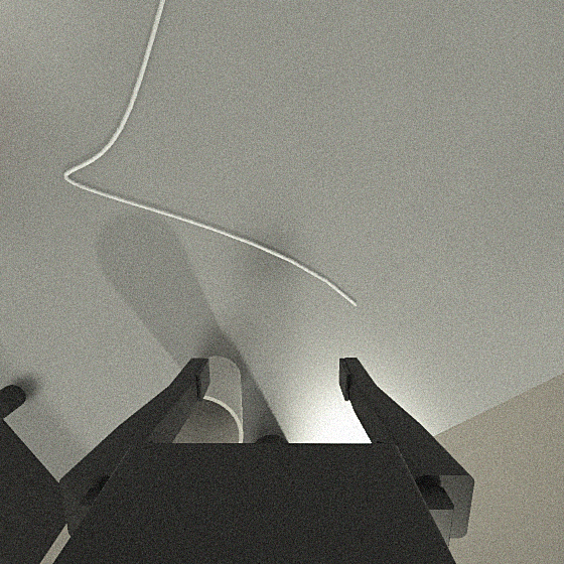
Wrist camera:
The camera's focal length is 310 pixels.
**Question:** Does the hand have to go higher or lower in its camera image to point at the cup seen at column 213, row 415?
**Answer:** down

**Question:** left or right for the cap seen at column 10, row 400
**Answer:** left

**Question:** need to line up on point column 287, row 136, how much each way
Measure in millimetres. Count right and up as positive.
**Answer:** [+9, +144]

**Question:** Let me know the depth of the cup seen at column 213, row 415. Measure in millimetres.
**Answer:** 309

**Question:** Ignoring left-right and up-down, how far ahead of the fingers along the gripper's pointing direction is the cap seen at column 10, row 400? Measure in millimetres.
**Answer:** 143

